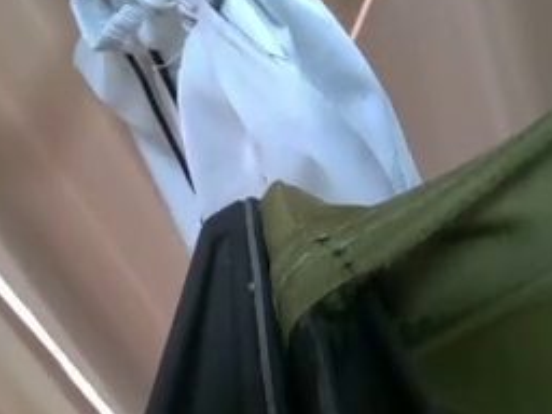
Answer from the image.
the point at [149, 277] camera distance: 33.1in
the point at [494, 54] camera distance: 34.6in
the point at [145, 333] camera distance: 34.5in
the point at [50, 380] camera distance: 32.0in
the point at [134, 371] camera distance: 33.9in
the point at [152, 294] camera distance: 33.7in
